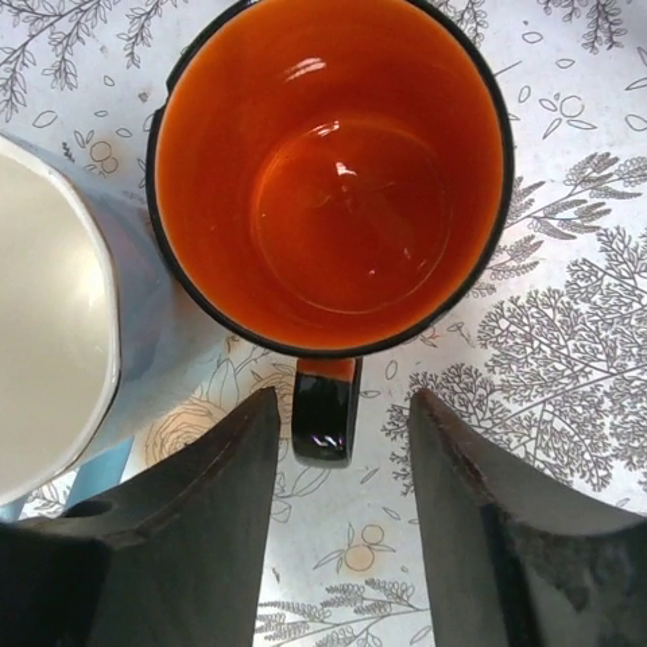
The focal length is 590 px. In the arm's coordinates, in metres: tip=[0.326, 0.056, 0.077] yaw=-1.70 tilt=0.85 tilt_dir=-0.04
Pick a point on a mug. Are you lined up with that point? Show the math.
Mug: at (329, 169)
Going straight down, the gripper lands at: (342, 401)
Gap right in the picture ≈ -0.012 m
Gap up in the picture ≈ 0.075 m
Picture right, in the arm's axes = (cos(yaw), sin(yaw)) = (cos(-1.70), sin(-1.70)) = (-0.129, -0.992)
Picture up, in the arm's axes = (-sin(yaw), cos(yaw)) = (0.992, -0.129)
Move = gap right × picture right + gap up × picture up = -0.012 × (-0.129, -0.992) + 0.075 × (0.992, -0.129) = (0.076, 0.002) m
Goal = tip + move = (0.326, 0.056) + (0.076, 0.002) = (0.402, 0.058) m
Length of the move = √(0.076² + 0.002²) = 0.076 m
Lined up (within 0.02 m)? 0.076 ≥ 0.02, so no
